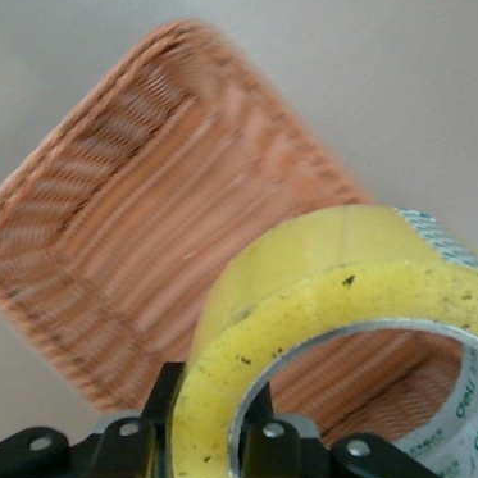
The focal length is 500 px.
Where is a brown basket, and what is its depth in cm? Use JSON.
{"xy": [100, 246], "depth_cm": 39.7}
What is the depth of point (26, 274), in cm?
37.5
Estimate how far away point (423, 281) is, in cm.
10.9
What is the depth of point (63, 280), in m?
0.39
